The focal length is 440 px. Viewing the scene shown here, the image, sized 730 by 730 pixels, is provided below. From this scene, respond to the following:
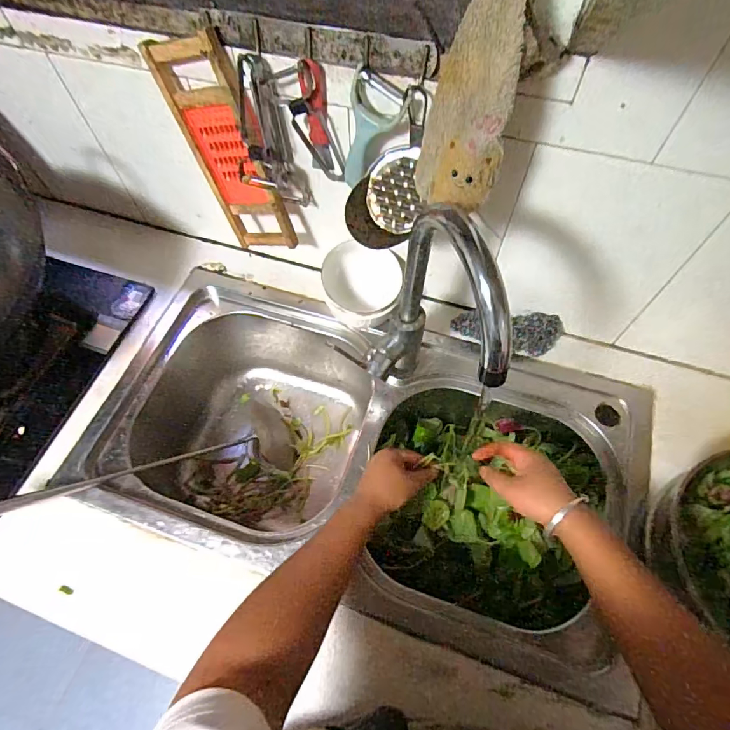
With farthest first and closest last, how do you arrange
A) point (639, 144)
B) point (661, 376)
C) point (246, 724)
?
1. point (661, 376)
2. point (639, 144)
3. point (246, 724)

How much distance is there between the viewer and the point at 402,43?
0.411 m

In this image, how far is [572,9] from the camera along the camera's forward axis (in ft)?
1.124

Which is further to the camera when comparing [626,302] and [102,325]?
[102,325]

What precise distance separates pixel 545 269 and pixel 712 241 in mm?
171

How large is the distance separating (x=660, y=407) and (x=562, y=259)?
0.251 meters

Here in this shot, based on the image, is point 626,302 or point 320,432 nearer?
point 626,302

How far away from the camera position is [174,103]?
508mm

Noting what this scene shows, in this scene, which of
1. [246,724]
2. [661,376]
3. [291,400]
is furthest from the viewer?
[291,400]

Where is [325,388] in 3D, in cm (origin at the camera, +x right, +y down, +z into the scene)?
(-7.4, 4.3, 82.9)

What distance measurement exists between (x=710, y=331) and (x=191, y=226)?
0.786m

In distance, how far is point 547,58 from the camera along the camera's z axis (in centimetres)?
35.2

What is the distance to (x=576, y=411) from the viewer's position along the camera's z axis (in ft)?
1.992

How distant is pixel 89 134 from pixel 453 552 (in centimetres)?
76.6

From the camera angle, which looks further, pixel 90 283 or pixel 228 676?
pixel 90 283

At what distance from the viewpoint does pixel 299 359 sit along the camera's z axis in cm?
79.7

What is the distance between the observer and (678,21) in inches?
13.06

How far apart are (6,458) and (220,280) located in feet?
1.250

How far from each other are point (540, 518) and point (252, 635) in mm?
288

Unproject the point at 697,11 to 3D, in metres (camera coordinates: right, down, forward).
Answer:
(0.243, -0.259, 0.325)

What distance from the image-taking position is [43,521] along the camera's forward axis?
0.549 m

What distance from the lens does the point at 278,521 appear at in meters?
0.727

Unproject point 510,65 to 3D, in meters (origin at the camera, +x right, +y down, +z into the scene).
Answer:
(0.108, -0.221, 0.329)
